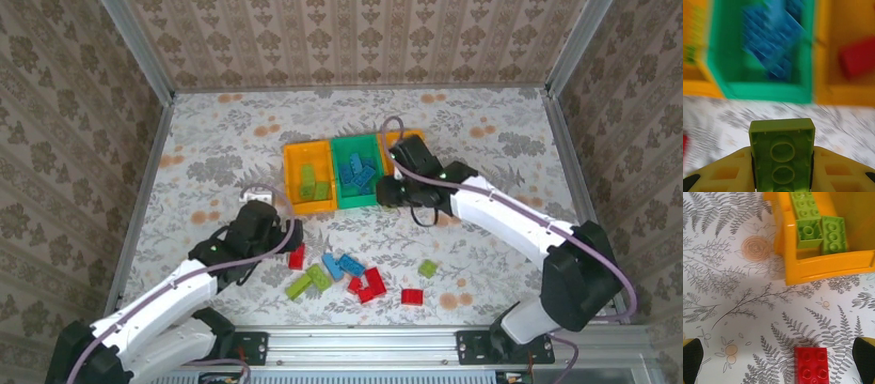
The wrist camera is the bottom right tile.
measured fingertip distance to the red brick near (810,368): 85mm
